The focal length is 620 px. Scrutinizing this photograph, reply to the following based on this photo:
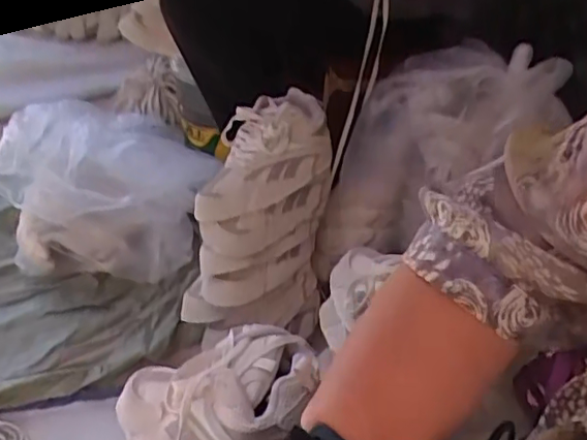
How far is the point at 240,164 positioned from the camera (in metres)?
0.859

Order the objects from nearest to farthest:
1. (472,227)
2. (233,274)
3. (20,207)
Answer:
(472,227) < (233,274) < (20,207)

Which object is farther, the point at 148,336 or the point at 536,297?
the point at 148,336

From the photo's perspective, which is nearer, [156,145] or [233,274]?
[233,274]

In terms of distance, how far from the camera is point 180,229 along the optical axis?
105.4 cm

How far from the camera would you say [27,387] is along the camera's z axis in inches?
35.56

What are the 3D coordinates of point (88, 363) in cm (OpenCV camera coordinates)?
(-30.4, 21.2, 92.8)

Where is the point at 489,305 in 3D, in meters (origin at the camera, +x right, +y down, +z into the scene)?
(0.093, 0.041, 0.291)

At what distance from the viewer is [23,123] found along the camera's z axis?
1.093 m

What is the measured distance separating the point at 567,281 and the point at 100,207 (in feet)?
2.809

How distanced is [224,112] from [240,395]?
2.479 feet

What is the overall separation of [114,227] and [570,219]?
0.872 metres

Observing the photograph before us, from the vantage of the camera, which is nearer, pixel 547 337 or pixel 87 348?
pixel 547 337

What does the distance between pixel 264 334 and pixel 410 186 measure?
55.2 centimetres

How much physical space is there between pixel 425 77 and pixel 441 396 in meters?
0.835

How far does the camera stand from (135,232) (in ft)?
3.387

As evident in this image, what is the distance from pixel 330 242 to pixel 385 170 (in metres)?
0.194

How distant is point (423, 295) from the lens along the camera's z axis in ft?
0.980

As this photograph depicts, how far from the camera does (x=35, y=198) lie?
3.333 feet

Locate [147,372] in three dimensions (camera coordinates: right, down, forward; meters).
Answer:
(-0.148, 0.155, 0.635)

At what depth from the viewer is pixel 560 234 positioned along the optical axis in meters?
0.267

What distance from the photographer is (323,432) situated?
0.290 m

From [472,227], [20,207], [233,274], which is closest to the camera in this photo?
[472,227]
